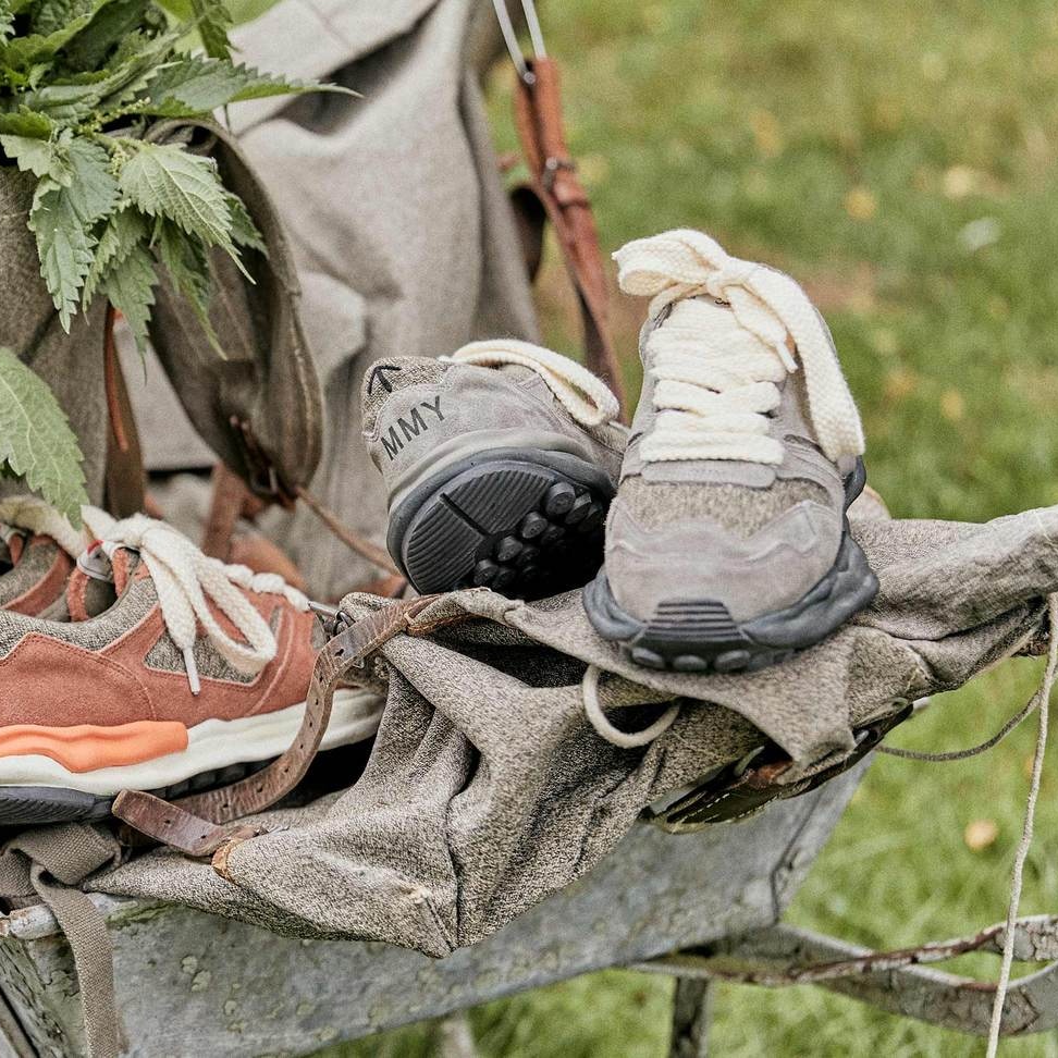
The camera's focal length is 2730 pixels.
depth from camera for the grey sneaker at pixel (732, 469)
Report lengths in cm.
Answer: 124.2 centimetres.
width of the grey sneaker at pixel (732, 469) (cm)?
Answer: 11.0 centimetres.
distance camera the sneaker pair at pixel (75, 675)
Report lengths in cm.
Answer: 138.4 centimetres.
